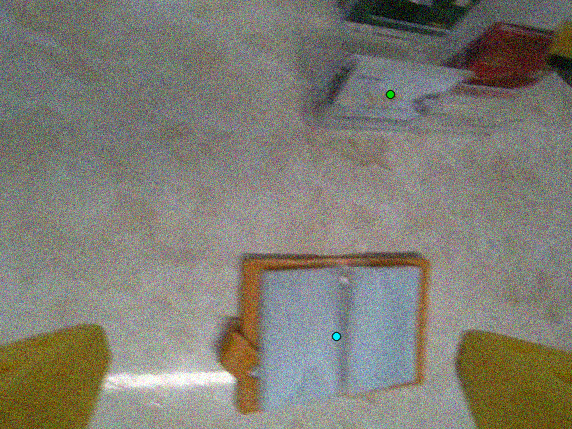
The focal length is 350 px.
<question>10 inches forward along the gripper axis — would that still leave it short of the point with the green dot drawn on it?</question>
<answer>No</answer>
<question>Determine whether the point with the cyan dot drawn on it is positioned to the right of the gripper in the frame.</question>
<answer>Yes</answer>
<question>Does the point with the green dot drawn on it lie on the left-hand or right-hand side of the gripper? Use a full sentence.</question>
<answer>With respect to the fingers, the point with the green dot drawn on it is located on the right.</answer>
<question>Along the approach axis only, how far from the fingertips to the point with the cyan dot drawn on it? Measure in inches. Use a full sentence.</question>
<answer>The forward offset of the point with the cyan dot drawn on it from the gripper's fingertips along the approach axis is 4.8 inches.</answer>
